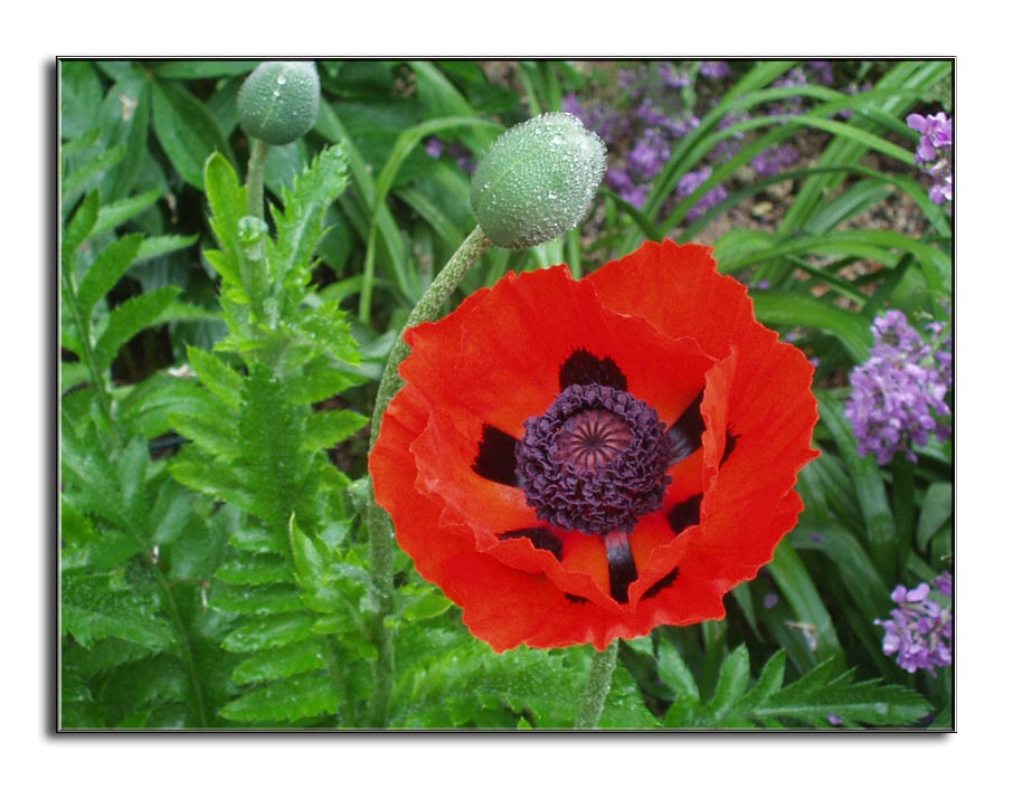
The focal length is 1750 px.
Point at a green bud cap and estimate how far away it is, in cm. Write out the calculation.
Pixel: (537, 180)
Edges: (485, 234), (587, 130)
Apparent size = sqrt((587 - 485)^2 + (234 - 130)^2) = 146 px
True size: about 3.8 cm
Distance = focal length * true size / apparent size = 1750 * 3.8 / 146 = 45.5 cm
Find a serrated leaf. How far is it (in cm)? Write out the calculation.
Pixel: (844, 702)
Edges: (757, 706), (929, 706)
Apparent size = 929 - 757 = 172 px
True size: about 6.3 cm
Distance = focal length * true size / apparent size = 1750 * 6.3 / 172 = 64.1 cm
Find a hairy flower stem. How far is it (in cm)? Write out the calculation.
Pixel: (379, 515)
Edges: (369, 723), (476, 227)
Apparent size = sqrt((476 - 369)^2 + (723 - 227)^2) = 507 px
True size: about 14.7 cm
Distance = focal length * true size / apparent size = 1750 * 14.7 / 507 = 50.7 cm
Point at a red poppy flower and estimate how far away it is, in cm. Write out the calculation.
Pixel: (595, 449)
Edges: (397, 526), (810, 366)
Apparent size = sqrt((810 - 397)^2 + (526 - 366)^2) = 443 px
True size: about 12.3 cm
Distance = focal length * true size / apparent size = 1750 * 12.3 / 443 = 48.6 cm
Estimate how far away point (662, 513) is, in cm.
50.4
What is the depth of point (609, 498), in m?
0.493
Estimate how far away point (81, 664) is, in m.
0.635
